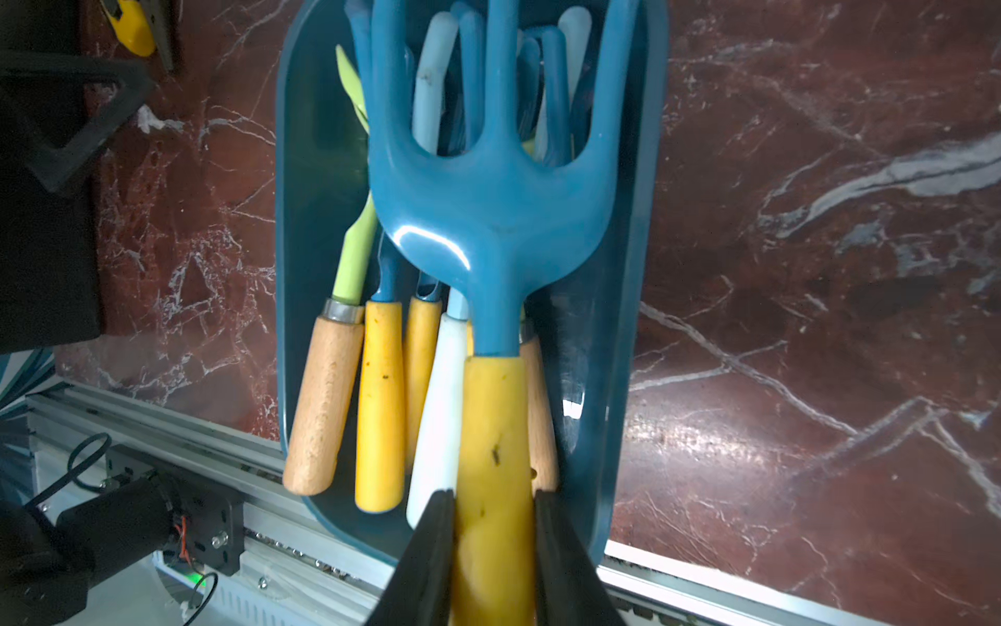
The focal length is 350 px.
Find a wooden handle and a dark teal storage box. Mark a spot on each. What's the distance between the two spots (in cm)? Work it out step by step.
Wooden handle: at (335, 344), depth ≈ 16.6 cm
Dark teal storage box: at (582, 311), depth ≈ 18.3 cm
Offset in the image plane ≈ 12.2 cm
Depth offset = 18.3 - 16.6 = 1.7 cm
Distance = sqrt(offset in the image plane^2 + depth offset^2) = sqrt(12.2^2 + 1.7^2) = 12.3 cm
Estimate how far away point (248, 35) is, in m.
0.256
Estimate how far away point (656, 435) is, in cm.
18.0
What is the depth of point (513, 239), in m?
0.092
